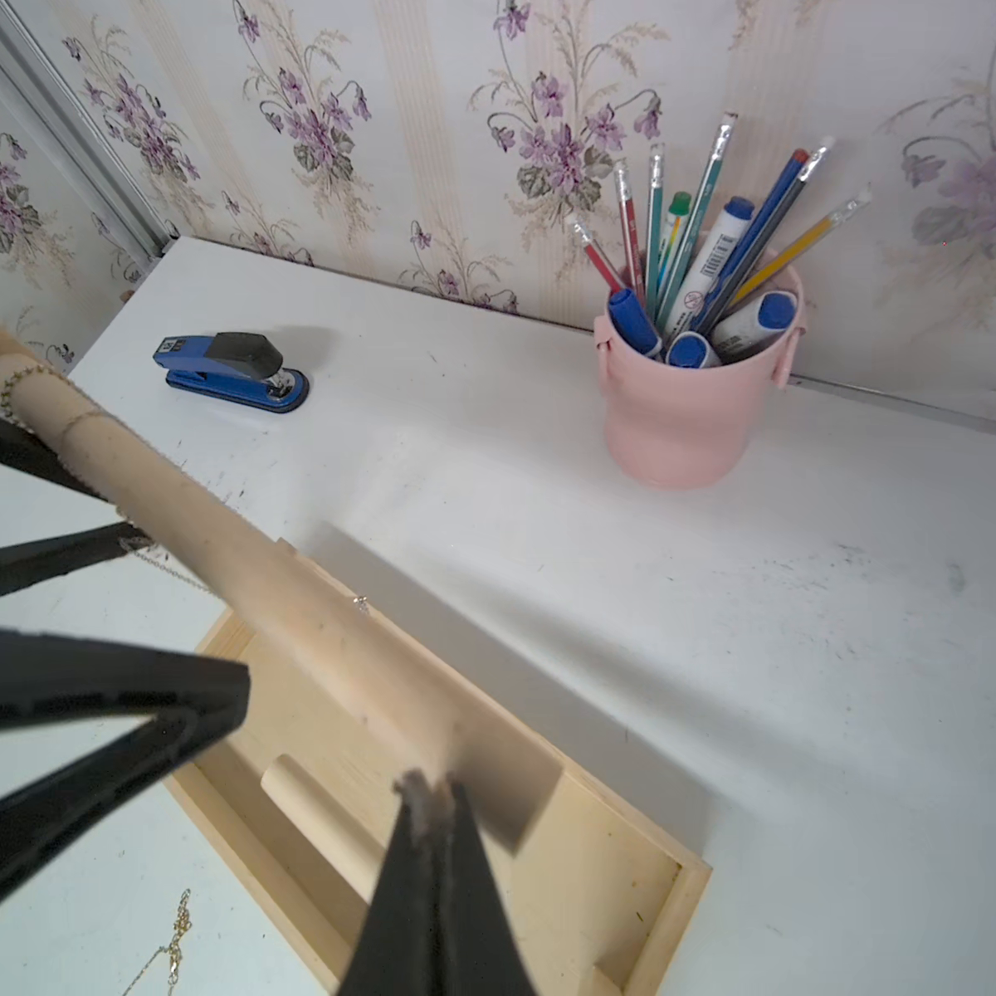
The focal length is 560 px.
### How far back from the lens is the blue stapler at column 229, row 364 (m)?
About 0.468 m from the camera.

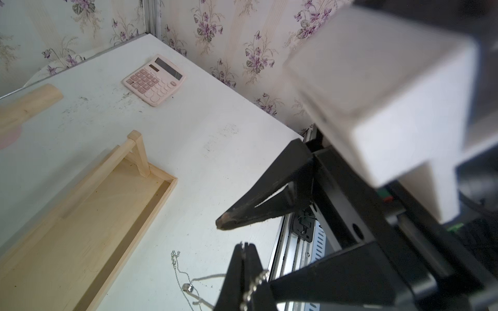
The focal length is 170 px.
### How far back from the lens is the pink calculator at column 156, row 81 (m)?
About 0.533 m from the camera.

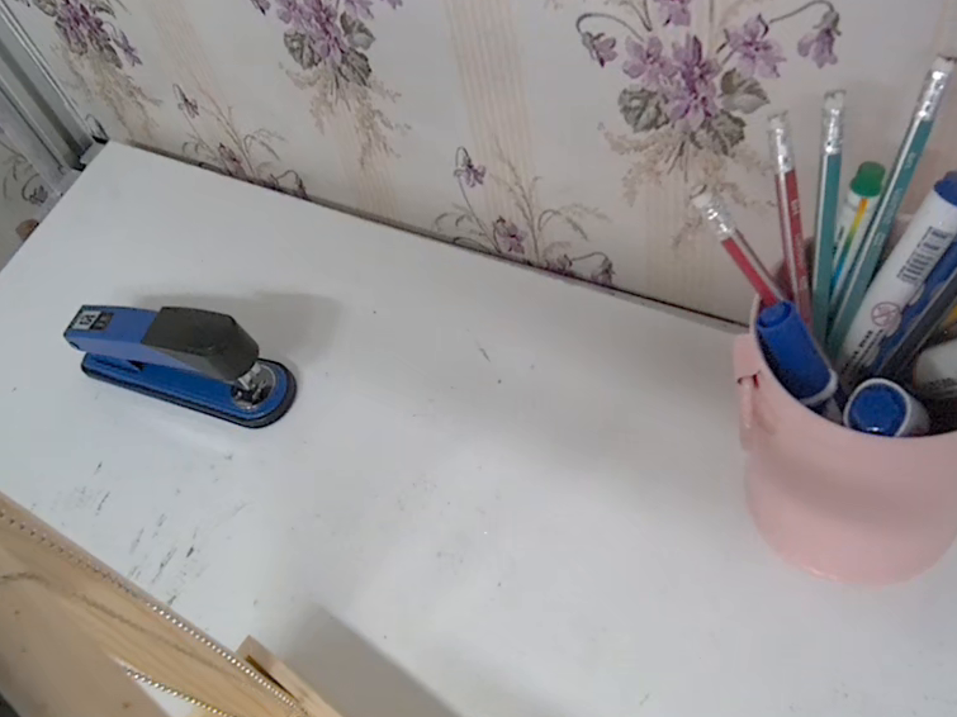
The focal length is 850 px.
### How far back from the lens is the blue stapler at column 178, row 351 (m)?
About 0.471 m from the camera.

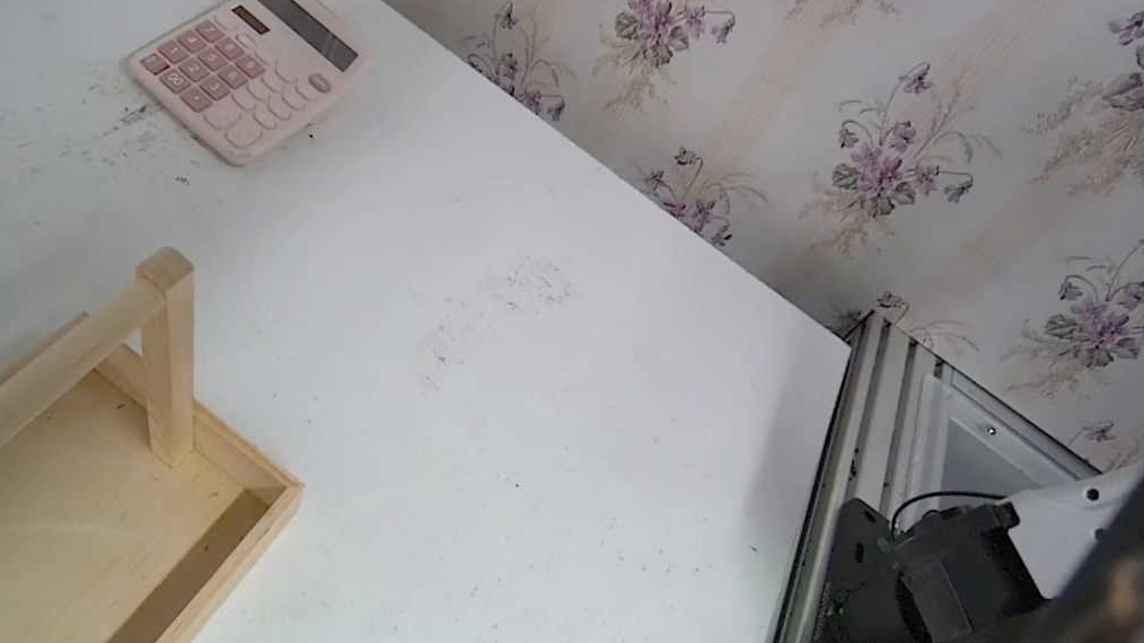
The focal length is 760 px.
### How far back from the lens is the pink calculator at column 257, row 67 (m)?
About 0.582 m from the camera.

